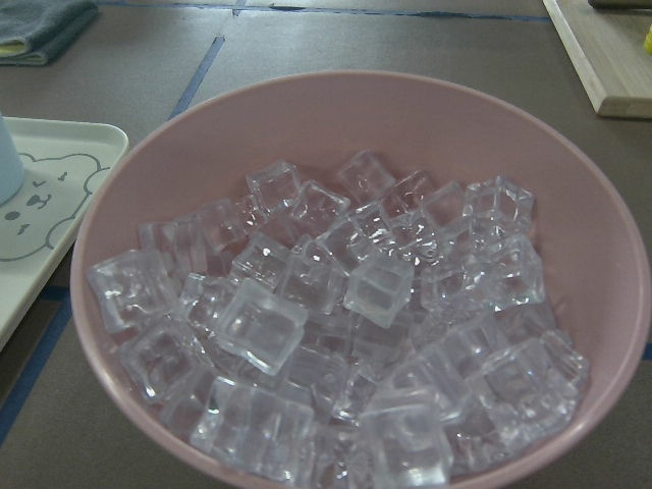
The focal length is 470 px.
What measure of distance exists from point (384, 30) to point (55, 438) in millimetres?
453

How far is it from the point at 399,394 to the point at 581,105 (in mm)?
349

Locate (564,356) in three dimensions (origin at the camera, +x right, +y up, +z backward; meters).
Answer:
(0.082, -0.037, -0.163)

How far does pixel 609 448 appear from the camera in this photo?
0.21 m

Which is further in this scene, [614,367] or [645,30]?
[645,30]

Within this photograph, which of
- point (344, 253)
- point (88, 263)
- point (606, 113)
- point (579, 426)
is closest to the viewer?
point (579, 426)

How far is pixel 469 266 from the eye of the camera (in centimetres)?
20.9

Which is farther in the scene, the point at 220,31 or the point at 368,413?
the point at 220,31

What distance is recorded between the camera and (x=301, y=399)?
0.17 meters

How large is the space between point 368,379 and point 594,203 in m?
0.11

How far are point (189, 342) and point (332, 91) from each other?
0.15 metres

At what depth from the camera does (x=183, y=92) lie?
41.5 cm

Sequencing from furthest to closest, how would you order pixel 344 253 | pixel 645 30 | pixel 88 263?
pixel 645 30 → pixel 344 253 → pixel 88 263

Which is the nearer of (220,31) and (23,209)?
(23,209)

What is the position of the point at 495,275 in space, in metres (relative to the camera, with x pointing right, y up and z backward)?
(0.072, -0.012, -0.202)

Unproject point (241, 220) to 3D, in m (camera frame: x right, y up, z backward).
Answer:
(-0.042, 0.013, -0.237)

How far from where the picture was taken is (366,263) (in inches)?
8.26

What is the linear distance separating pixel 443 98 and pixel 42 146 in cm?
30.6

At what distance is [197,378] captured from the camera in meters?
0.15

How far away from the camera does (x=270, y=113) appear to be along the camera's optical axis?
24.4 cm

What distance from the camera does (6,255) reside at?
29.2cm

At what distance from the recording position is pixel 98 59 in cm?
45.8

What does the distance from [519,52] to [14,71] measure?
18.87 inches
